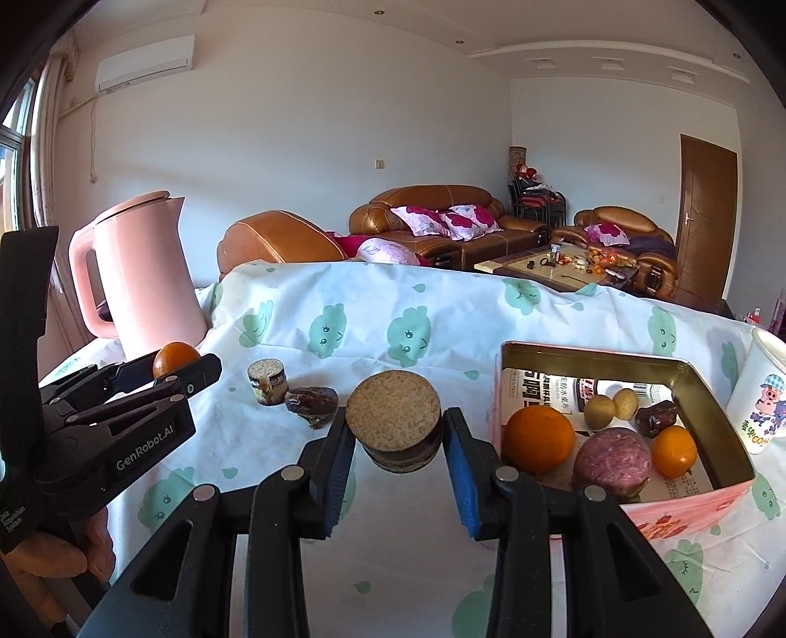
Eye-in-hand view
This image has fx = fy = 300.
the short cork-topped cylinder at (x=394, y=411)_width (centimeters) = 3
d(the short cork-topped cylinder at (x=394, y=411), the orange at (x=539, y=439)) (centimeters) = 10
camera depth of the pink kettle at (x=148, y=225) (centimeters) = 25
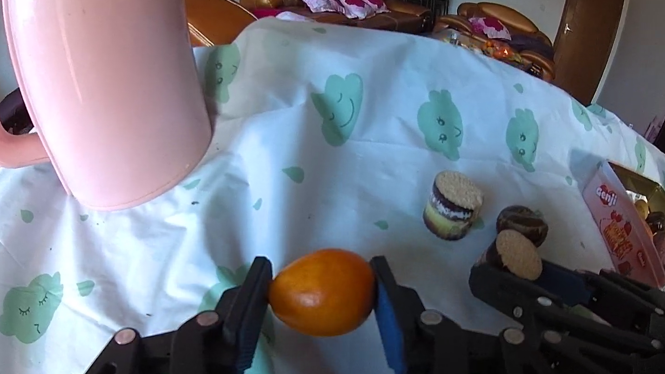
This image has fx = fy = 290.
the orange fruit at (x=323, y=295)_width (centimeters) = 4
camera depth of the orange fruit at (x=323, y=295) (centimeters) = 9
